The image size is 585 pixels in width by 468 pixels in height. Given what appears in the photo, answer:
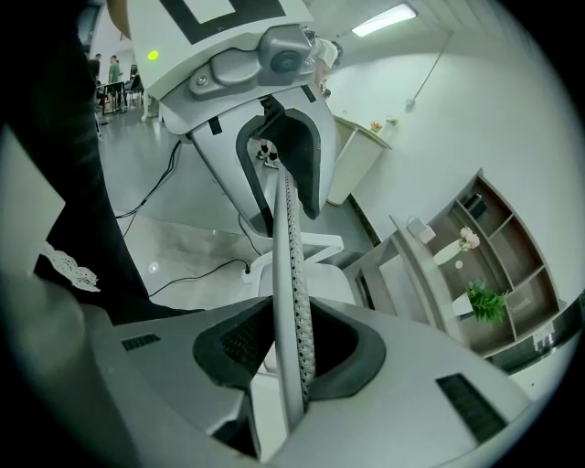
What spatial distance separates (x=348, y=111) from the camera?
1.424 meters

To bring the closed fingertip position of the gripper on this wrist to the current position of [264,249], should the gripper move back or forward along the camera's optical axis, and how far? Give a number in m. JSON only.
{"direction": "forward", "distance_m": 0.752}

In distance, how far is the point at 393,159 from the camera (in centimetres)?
107.8

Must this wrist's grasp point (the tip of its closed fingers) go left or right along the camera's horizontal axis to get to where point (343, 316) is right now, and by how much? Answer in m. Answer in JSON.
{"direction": "right", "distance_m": 0.037}

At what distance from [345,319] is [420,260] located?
2.343 ft

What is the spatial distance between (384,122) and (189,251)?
2147 millimetres

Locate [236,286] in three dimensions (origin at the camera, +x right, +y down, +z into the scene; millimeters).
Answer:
(-355, 345, 784)

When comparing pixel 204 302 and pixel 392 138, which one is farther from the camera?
pixel 392 138

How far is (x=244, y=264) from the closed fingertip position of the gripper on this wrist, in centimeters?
86.9

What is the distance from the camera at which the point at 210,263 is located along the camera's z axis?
796 mm

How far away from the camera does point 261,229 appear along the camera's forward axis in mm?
105

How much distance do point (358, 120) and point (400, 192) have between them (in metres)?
1.222

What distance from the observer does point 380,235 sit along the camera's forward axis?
3.821 feet

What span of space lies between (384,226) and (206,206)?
1433 mm

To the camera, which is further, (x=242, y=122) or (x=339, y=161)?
(x=339, y=161)

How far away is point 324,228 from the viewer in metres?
1.099

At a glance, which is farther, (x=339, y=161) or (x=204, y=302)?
(x=339, y=161)

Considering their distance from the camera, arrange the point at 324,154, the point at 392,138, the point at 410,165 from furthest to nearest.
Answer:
the point at 392,138 > the point at 410,165 > the point at 324,154

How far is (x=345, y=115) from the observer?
4.786 ft

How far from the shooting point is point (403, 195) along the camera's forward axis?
98.2 centimetres

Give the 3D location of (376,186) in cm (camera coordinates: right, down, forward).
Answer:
(85.4, -46.6, 126.5)

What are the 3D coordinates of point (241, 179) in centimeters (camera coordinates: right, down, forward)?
(-3.4, -3.4, 8.5)

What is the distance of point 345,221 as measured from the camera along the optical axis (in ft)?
4.231

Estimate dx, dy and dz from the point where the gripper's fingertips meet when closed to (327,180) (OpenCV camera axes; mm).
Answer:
(35, -95, 2)

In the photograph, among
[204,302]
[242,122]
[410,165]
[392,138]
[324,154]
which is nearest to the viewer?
[242,122]

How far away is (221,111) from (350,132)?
179.0cm

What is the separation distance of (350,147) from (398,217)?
734mm
